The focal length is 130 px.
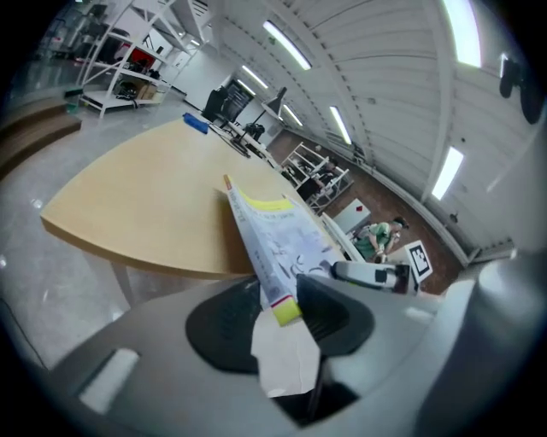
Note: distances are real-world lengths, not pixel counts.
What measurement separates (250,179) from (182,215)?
34.9 centimetres

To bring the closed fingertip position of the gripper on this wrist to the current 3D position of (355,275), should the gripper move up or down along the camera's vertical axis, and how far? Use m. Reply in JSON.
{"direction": "down", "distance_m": 0.034}

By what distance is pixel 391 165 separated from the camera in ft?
8.31

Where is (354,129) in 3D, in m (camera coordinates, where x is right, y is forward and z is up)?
(2.080, 2.757, 2.197)

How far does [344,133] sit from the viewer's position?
268.1cm

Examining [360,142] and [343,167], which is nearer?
[360,142]

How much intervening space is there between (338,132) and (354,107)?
68.36 inches

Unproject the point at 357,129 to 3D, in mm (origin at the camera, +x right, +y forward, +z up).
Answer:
(1919, 2412, 1943)

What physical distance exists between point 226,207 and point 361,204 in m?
3.30

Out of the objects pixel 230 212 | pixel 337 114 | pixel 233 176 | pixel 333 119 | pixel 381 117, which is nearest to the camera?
pixel 230 212

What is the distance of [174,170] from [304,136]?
242.39 inches

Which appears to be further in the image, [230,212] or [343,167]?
[343,167]

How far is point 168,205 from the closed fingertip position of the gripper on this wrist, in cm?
16.7

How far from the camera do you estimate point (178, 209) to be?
15.4 centimetres

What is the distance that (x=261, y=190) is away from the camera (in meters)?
0.48

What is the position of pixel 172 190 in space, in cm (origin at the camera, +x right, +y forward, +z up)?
(-15.5, 16.4, 3.3)

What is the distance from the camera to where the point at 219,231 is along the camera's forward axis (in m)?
0.19

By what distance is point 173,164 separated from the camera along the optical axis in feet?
0.67

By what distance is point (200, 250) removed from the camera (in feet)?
0.46

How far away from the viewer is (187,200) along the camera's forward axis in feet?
0.58

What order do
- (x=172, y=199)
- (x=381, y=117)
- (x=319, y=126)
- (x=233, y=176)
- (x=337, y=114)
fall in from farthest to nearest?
1. (x=319, y=126)
2. (x=337, y=114)
3. (x=381, y=117)
4. (x=233, y=176)
5. (x=172, y=199)

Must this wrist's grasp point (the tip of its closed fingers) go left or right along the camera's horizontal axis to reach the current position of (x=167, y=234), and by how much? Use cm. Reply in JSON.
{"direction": "left", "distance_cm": 12.9}

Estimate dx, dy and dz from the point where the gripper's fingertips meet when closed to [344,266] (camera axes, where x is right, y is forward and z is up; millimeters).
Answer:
(90, 52, -23)

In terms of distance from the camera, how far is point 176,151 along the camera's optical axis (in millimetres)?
238

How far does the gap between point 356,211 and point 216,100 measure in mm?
3589

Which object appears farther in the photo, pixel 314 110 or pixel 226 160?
pixel 314 110

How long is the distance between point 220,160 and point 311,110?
481.0cm
